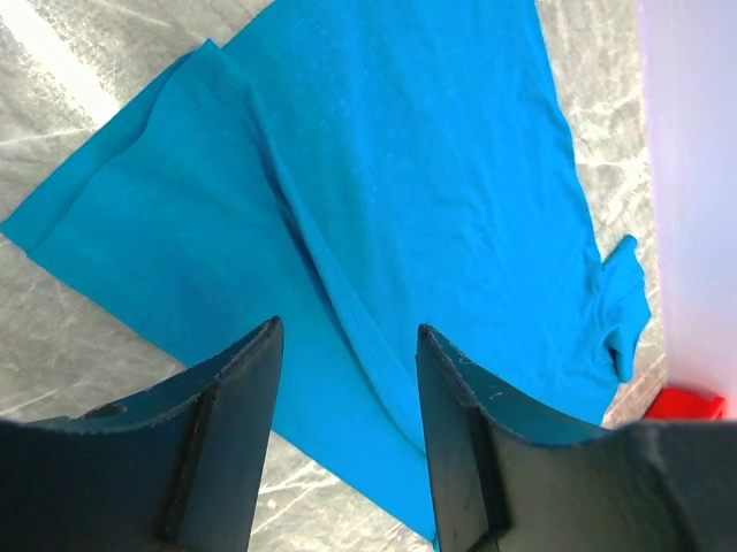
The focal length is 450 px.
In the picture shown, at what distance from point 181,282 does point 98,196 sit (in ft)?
0.18

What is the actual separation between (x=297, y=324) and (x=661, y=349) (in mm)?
622

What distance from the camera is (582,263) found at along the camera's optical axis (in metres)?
0.45

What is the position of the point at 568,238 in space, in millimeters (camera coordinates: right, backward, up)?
(188, -420, 38)

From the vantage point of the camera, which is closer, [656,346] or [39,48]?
[39,48]

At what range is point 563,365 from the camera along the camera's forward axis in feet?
1.59

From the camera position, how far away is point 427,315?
0.34 metres

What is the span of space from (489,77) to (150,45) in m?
0.21

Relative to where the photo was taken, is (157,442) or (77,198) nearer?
(157,442)

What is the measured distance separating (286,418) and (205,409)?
0.701ft

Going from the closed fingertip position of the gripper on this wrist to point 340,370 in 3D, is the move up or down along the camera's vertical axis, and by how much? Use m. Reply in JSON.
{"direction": "down", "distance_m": 0.043}

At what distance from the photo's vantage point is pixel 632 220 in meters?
0.49

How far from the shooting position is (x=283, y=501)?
0.997 feet

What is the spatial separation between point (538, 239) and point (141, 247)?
31.4 cm

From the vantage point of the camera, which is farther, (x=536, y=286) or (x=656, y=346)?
(x=656, y=346)

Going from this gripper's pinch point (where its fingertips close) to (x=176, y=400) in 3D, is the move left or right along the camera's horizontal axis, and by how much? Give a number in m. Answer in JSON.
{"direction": "left", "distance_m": 0.028}

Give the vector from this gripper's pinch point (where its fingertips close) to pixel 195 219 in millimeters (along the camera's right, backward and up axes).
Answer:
(-77, -68, 47)

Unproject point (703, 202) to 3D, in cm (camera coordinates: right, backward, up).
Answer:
(35.7, -47.3, 8.1)

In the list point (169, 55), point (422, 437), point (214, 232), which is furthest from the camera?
point (422, 437)

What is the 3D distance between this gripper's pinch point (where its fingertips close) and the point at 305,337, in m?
0.13

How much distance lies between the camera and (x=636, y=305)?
54.7 centimetres

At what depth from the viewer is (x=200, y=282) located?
0.747 feet

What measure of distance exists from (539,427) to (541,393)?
44.5cm

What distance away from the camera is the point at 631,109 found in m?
0.43

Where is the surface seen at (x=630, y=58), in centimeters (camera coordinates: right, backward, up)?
(23.7, -40.1, 19.9)

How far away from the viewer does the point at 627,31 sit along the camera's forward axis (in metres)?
0.39

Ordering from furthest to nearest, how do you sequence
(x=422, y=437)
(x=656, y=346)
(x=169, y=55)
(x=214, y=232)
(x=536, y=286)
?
(x=656, y=346) > (x=536, y=286) > (x=422, y=437) > (x=214, y=232) > (x=169, y=55)
